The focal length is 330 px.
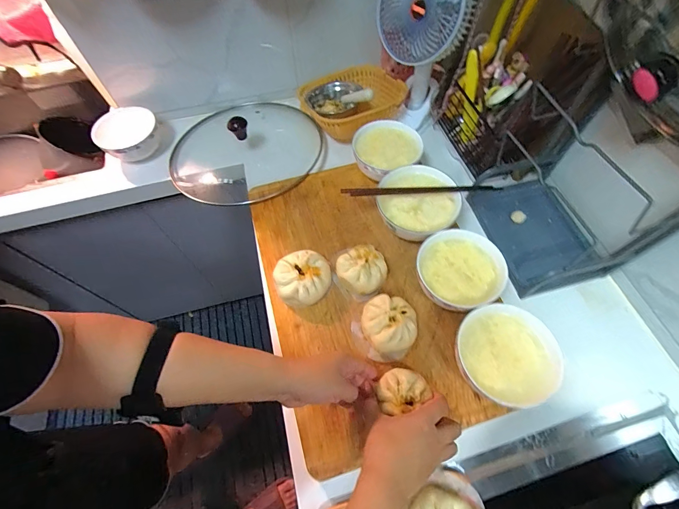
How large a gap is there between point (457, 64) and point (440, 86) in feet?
0.200

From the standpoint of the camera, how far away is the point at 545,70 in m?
0.534

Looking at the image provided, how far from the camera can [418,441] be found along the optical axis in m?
0.345

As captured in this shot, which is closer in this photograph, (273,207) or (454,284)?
(454,284)

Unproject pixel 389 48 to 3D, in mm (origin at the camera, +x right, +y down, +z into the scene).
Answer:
(94, -394, 628)

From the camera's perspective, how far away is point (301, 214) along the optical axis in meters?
0.608

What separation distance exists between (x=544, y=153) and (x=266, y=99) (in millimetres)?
607

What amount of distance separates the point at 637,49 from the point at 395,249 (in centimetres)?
39.4

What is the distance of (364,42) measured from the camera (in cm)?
87.2

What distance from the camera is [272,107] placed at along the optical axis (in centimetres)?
77.1

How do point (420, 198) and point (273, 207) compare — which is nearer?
point (420, 198)

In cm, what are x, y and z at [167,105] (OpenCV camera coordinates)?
(-39.2, -34.0, 75.1)

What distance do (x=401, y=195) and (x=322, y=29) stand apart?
0.503 meters

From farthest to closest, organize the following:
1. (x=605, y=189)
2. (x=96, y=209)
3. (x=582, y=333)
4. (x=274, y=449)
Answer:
1. (x=274, y=449)
2. (x=96, y=209)
3. (x=605, y=189)
4. (x=582, y=333)

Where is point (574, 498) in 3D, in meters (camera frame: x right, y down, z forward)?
(0.295, 0.307, 0.413)

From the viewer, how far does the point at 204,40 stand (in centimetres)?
63.3

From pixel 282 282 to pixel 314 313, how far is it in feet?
0.227

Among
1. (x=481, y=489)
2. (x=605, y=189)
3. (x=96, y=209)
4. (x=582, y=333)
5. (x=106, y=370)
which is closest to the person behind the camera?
(x=106, y=370)

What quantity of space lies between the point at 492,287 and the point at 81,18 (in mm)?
817

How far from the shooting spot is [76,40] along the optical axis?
2.012ft

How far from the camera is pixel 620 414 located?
1.512 ft

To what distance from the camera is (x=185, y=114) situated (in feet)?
2.552
